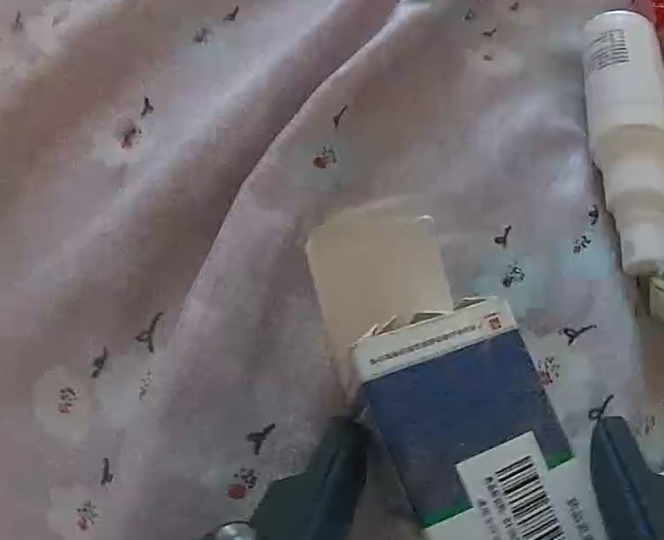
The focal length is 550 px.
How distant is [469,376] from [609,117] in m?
0.105

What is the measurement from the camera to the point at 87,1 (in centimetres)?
17.6

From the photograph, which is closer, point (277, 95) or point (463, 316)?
point (463, 316)

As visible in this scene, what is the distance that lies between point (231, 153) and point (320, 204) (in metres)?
0.029

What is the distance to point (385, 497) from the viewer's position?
0.122 metres

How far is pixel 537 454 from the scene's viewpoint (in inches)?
3.81

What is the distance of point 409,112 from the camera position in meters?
0.167

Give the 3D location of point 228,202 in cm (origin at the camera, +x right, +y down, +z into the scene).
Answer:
(-2.9, -1.8, 14.8)

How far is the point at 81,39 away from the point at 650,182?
19.1cm

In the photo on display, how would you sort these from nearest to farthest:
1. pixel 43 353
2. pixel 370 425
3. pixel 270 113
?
1. pixel 370 425
2. pixel 43 353
3. pixel 270 113

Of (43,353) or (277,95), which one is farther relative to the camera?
(277,95)

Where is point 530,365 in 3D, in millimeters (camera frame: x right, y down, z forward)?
(40, 19, 105)

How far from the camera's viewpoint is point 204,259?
0.462ft

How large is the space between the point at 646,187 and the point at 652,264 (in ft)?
0.077

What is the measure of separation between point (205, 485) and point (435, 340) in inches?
2.55

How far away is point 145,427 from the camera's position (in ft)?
0.409

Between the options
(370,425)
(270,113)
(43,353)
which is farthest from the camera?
(270,113)

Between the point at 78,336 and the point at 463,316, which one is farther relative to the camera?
the point at 78,336

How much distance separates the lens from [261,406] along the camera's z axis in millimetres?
130

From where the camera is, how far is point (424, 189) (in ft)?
0.515

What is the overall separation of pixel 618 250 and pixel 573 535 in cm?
9.7

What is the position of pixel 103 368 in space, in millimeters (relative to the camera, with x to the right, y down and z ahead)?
(-59, 24, 130)

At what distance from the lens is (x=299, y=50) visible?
6.31 inches
